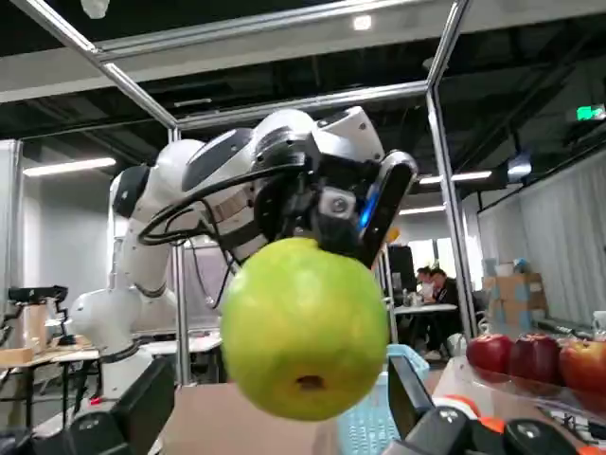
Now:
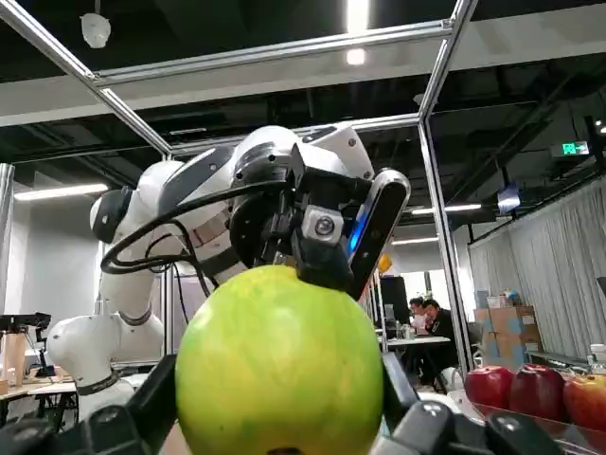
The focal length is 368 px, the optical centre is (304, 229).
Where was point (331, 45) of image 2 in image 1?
[337, 12]
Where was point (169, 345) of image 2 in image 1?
[182, 315]
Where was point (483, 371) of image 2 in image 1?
[484, 338]
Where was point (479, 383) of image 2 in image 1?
[480, 350]
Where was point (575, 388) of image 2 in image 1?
[570, 354]
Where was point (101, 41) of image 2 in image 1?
[101, 11]
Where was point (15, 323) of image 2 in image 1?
[35, 295]
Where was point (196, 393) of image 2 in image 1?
moved
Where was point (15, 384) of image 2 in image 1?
[39, 352]
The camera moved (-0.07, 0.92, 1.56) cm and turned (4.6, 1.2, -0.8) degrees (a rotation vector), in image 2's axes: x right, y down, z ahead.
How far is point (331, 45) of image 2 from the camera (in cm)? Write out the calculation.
Same point in image 1: (337, 12)
Lens distortion: small
Without the rotation = (337, 12) rotated by (-4.6, -1.2, 0.8) degrees = (331, 51)
Parallax in y = 51 − 45 = 6 px, too small to triangulate
Depth by eye ≈ 105.8 cm
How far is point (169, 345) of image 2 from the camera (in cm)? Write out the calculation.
Same point in image 1: (182, 315)
Lens distortion: small
Without the rotation = (182, 315) rotated by (-4.6, -1.2, 0.8) degrees = (169, 346)
Parallax in y = 346 − 345 = 1 px, too small to triangulate
Depth by eye ≈ 144.5 cm
